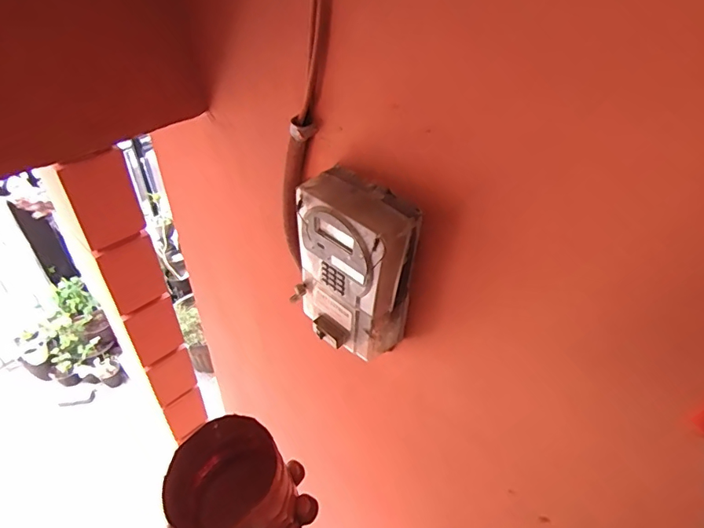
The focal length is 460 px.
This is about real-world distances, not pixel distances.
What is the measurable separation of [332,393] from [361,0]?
947mm

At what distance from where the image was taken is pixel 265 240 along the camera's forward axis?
1.007 meters

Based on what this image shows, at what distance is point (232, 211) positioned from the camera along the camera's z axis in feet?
3.112

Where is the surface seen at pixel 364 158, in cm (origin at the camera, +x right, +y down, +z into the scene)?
(1.4, -11.4, 49.7)

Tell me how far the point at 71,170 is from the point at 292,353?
83.8 centimetres

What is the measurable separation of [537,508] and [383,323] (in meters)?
0.309

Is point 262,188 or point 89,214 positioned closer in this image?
point 262,188

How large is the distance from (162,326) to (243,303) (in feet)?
3.153

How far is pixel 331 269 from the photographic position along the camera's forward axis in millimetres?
525

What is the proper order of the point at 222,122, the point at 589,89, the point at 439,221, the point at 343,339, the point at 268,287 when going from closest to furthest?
the point at 589,89 < the point at 439,221 < the point at 343,339 < the point at 222,122 < the point at 268,287

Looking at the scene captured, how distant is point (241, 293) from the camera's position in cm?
108.8

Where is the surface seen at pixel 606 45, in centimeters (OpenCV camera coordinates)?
(18.5, -15.9, 33.4)

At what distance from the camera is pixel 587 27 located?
33.4 centimetres

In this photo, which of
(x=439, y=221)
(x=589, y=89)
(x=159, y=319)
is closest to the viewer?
(x=589, y=89)

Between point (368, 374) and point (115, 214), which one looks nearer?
point (368, 374)

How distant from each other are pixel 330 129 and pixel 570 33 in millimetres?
250

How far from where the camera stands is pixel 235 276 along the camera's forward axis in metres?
1.057

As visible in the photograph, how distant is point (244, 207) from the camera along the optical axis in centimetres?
94.5

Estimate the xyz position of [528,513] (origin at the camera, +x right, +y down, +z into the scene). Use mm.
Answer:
(230, 325, 599)

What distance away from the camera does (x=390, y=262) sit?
0.474m

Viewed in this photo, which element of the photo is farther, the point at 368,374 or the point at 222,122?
the point at 368,374

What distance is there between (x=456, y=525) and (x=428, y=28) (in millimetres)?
810

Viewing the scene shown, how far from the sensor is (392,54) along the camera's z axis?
40.0 centimetres
